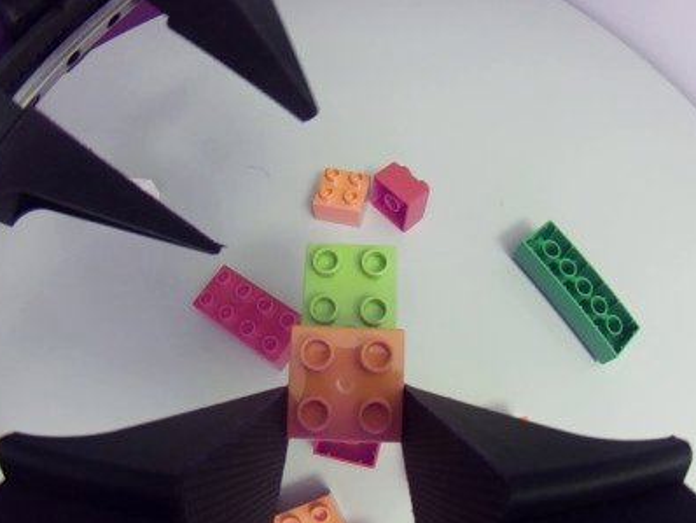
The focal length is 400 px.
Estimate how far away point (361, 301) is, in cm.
13.3
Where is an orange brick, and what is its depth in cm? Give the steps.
Position in the image: (343, 385)
Opposite edges: (287, 385), (404, 385)
Size in pixels = 404 - 287 = 117 px
True size: about 3.2 cm
Depth = focal length * true size / size in pixels = 400 * 3.2 / 117 = 10.9 cm
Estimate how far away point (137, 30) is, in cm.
40.3
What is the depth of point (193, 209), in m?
0.269
